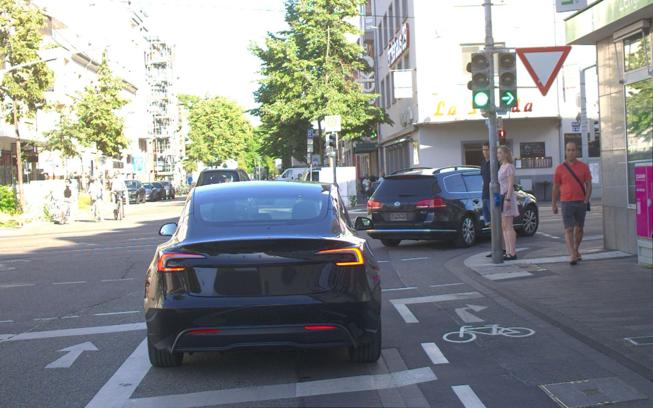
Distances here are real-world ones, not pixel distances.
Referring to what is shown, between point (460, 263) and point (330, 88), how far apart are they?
105 ft

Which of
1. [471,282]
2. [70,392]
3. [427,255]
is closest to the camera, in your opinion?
[70,392]

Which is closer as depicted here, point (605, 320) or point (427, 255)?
point (605, 320)

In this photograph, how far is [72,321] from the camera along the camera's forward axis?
1262 cm

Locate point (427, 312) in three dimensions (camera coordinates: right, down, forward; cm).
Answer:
(108, 117, 1221)

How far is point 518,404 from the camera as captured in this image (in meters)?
7.61

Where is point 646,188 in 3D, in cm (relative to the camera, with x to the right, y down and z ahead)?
(428, -14, 1549)

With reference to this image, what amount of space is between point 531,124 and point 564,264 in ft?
98.8

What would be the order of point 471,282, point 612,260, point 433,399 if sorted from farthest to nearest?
point 612,260 > point 471,282 > point 433,399

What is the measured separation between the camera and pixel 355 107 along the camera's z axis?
1922 inches

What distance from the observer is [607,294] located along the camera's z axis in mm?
12572

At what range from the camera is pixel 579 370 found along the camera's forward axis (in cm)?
854

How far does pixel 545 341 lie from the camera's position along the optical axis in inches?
392

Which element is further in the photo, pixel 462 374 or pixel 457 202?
pixel 457 202

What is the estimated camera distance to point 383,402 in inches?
311

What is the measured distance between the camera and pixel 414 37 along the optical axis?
49.7 meters

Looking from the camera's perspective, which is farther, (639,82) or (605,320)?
(639,82)

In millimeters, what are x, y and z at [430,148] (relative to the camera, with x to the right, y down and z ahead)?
(4212, -2050, 46242)

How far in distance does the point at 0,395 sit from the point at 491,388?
11.5 feet

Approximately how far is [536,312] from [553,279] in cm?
292

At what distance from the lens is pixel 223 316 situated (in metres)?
8.11

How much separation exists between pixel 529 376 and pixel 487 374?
0.31 meters

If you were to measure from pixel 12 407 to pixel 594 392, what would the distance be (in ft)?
12.8
